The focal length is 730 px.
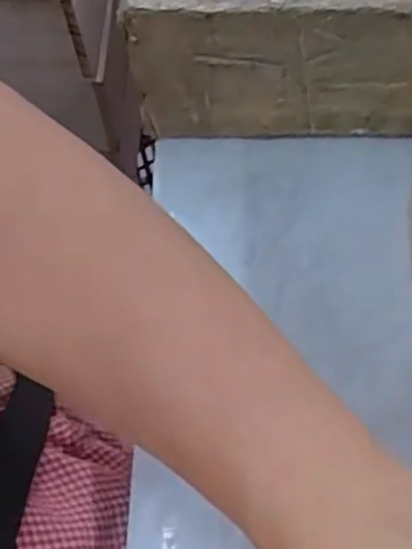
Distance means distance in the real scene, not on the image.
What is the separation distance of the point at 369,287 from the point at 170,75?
15.8 centimetres

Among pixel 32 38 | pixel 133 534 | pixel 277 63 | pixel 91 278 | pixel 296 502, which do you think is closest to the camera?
pixel 296 502

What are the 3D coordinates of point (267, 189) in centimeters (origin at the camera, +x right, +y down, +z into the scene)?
(3.6, -5.0, 43.0)

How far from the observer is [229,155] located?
0.441m

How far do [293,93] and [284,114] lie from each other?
0.017 meters

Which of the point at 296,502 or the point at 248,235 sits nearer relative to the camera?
the point at 296,502

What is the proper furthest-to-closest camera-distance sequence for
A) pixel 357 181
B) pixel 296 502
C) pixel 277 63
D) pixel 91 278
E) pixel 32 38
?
pixel 32 38, pixel 357 181, pixel 277 63, pixel 91 278, pixel 296 502

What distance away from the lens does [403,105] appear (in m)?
0.413

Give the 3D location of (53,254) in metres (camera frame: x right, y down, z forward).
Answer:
(-0.049, -0.007, 0.240)

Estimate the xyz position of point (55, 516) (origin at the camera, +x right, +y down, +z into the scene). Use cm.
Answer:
(-7.3, 11.8, 36.7)

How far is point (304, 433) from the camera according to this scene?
0.223m

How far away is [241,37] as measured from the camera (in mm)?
370

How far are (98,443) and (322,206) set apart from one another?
0.188 meters

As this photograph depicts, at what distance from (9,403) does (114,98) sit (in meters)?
0.265

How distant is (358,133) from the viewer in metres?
0.437

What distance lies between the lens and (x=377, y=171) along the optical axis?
0.424m

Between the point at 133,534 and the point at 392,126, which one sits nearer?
the point at 133,534

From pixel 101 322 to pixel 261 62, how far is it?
20.5 cm

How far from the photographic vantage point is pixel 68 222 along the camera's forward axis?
0.243m

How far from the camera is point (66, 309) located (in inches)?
9.45

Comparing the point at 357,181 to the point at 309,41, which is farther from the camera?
the point at 357,181

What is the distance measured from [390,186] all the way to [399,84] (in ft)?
0.188

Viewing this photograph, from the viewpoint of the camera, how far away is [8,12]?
1.584 ft
